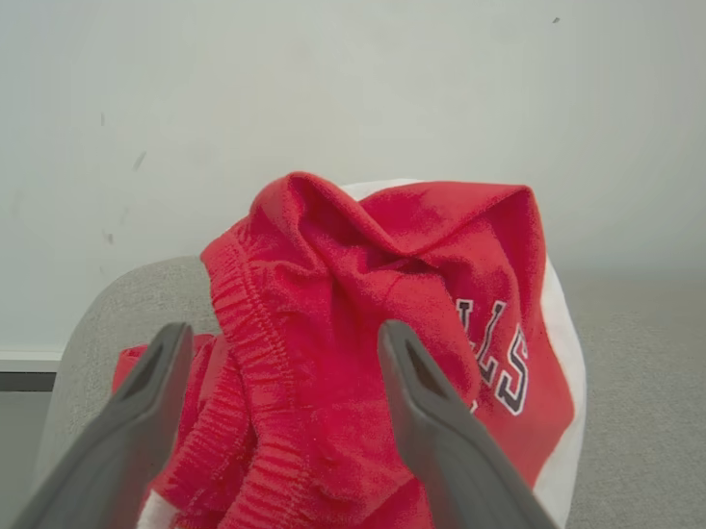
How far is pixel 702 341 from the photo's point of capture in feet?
1.226

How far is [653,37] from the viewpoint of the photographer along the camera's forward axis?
0.483 meters

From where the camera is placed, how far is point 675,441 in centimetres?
27.0

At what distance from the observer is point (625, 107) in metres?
0.520

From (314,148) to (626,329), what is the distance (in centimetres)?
31.6

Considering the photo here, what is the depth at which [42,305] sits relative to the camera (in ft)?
1.708

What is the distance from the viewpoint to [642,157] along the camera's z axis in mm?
561

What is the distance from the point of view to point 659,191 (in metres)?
0.595

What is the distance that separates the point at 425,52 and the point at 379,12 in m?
0.055

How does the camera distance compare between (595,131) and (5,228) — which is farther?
(595,131)

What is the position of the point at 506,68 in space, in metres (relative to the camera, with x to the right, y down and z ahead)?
(0.141, -0.182, 0.476)

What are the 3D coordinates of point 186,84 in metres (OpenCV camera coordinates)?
(-0.150, -0.162, 0.424)

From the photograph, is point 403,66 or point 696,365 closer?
point 696,365

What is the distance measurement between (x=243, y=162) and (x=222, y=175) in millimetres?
26

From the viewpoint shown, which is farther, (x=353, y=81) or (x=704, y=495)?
(x=353, y=81)

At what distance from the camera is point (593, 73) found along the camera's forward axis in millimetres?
493

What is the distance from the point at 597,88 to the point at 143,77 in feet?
1.423
